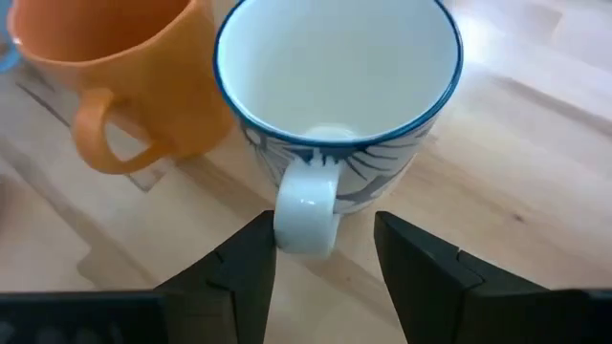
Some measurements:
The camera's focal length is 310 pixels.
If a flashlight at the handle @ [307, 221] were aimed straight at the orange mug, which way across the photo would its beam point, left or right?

left

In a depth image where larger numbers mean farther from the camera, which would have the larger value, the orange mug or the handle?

the orange mug

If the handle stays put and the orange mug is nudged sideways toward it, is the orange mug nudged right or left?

right

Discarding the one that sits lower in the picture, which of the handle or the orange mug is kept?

the orange mug

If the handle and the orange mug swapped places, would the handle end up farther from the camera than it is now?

yes

